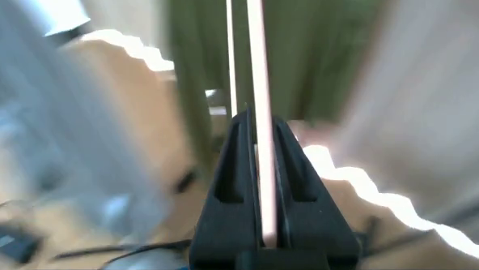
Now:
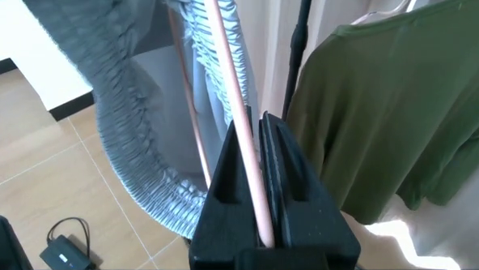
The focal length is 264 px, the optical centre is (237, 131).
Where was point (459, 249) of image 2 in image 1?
[359, 155]
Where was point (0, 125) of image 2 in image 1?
out of view
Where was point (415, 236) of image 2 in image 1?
[328, 153]
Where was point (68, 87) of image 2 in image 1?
out of view
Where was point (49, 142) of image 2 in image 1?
out of view
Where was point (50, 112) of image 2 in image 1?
out of view
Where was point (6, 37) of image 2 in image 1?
out of view
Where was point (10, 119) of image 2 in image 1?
out of view
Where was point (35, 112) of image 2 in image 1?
out of view
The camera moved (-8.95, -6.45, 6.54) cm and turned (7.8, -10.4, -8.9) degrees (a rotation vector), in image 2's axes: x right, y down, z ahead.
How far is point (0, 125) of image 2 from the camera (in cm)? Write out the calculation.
Match in image 1: out of view, so can't triangulate
Depth ≈ 160.5 cm
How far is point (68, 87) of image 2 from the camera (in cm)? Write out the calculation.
Match in image 1: out of view, so can't triangulate
Depth ≈ 160.8 cm
